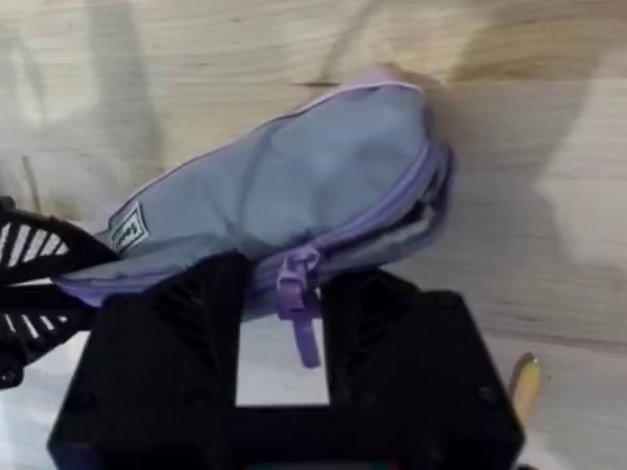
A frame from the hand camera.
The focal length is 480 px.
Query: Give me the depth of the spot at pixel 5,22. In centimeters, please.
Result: about 29.0 cm
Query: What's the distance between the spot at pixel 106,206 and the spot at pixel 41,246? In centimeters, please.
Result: about 9.2 cm
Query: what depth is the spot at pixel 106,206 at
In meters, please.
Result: about 0.315 m
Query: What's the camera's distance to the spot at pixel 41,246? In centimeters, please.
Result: about 22.6 cm
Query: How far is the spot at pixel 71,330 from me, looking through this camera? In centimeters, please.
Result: about 23.1 cm
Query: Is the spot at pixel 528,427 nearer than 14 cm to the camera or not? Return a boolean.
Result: false
